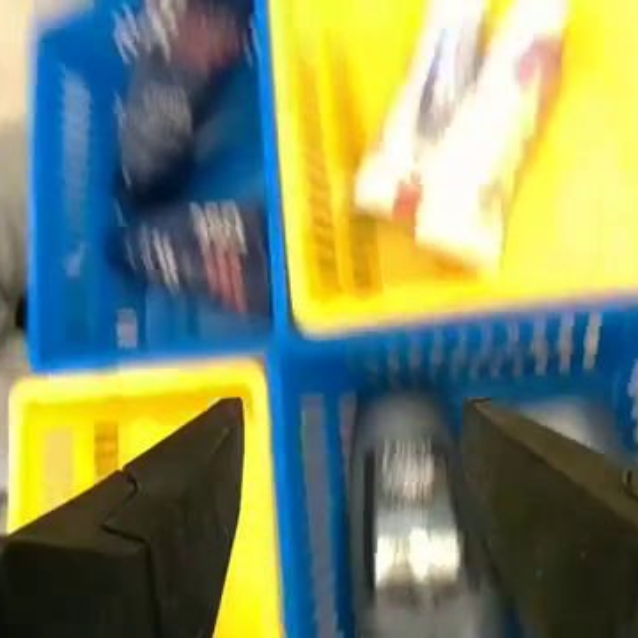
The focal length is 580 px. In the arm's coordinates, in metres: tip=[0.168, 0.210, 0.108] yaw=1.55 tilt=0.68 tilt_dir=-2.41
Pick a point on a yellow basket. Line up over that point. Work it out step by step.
Yellow basket: at (93, 419)
Spot straight below the gripper: (473, 407)
Gap right in the image ≈ -0.145 m
Gap up in the image ≈ -0.006 m
Image right, in the arm's axes = (cos(yaw), sin(yaw)) = (cos(1.55), sin(1.55)) = (0.021, 1.000)
Image up, in the arm's axes = (-sin(yaw), cos(yaw)) = (-1.000, 0.021)
Move = gap right × image right + gap up × image up = -0.145 × (0.021, 1.000) + (-0.006) × (-1.000, 0.021) = (0.003, -0.145) m
New position = tip + move = (0.168, 0.210) + (0.003, -0.145) = (0.171, 0.065) m
Distance to move = √(0.003² + (-0.145)²) = 0.145 m
Lined up before moving (within 0.02 m)? 0.145 ≥ 0.02, so no
